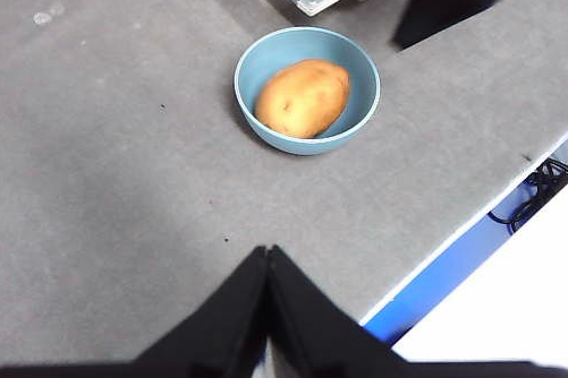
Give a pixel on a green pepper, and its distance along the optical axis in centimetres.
No green pepper in view
Give a pixel on the bowl, and its distance along the optical axis in centimetres.
306,145, 41.3 cm
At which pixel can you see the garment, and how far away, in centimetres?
No garment visible
